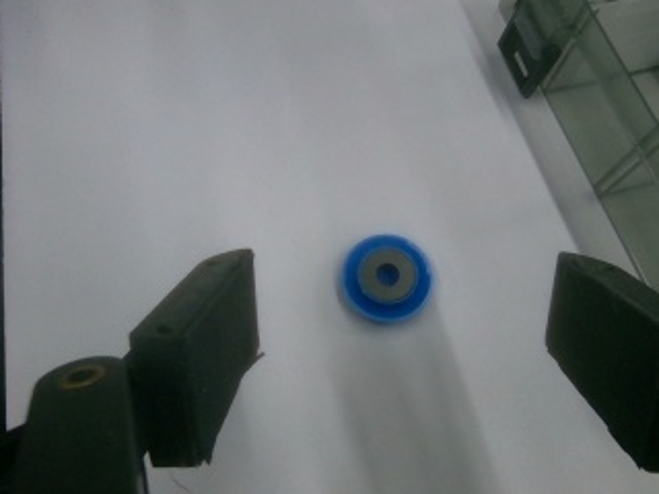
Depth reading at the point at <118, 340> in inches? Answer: 5.7
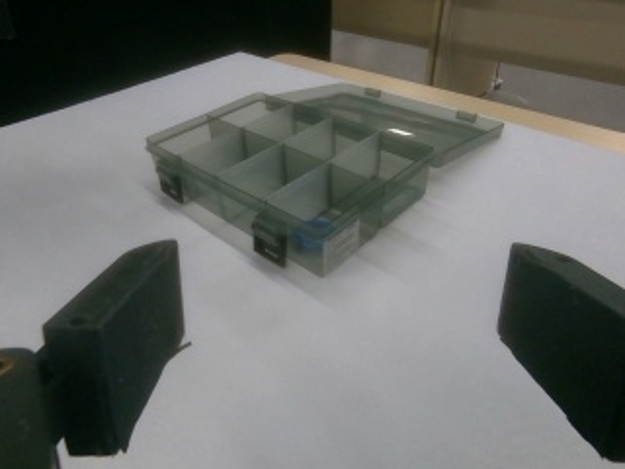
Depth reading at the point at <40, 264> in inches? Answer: 11.5
